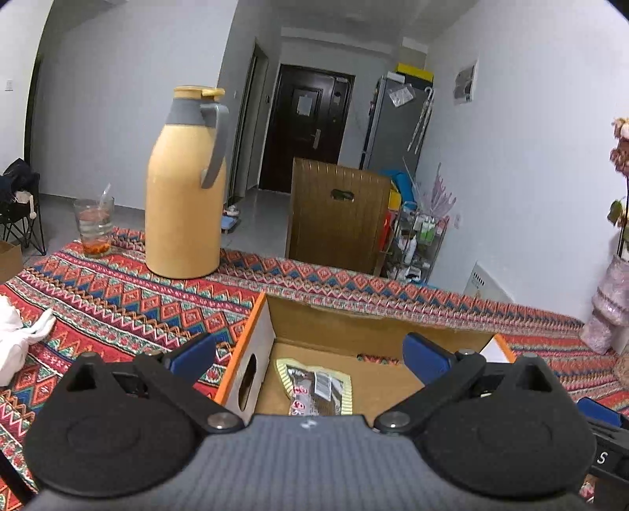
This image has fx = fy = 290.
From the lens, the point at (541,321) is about 0.55m away.
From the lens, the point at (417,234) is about 1.89m away.
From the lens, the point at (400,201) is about 2.47m away.
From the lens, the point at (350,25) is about 2.97m away.
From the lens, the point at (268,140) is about 4.40m away.
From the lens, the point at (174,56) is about 2.00m away.
